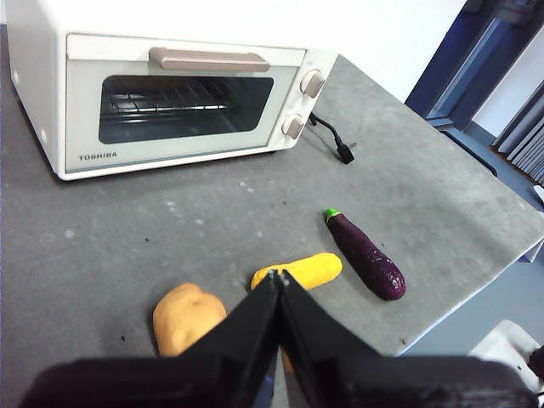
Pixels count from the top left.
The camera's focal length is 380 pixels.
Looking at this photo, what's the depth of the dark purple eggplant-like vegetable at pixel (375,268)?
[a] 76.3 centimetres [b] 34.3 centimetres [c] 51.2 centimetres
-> c
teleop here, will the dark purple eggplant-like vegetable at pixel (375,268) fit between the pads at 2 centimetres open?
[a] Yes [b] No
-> b
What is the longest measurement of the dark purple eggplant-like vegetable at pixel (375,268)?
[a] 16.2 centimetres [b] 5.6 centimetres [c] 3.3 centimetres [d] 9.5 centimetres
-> a
